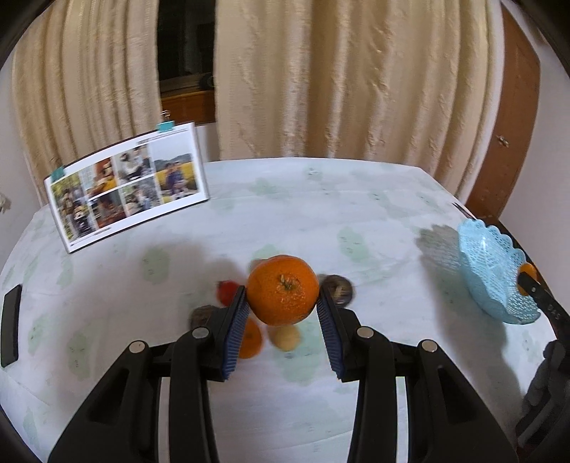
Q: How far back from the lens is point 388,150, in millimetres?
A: The camera is 780 mm from point 388,150.
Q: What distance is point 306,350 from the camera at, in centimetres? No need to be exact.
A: Roughly 19 cm from the viewpoint.
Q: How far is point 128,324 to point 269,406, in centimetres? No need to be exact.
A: Roughly 17 cm in a straight line.
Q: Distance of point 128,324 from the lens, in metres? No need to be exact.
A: I'd say 0.19 m.
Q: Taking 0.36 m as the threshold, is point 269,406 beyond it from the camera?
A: Nope
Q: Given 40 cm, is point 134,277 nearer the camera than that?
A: Yep
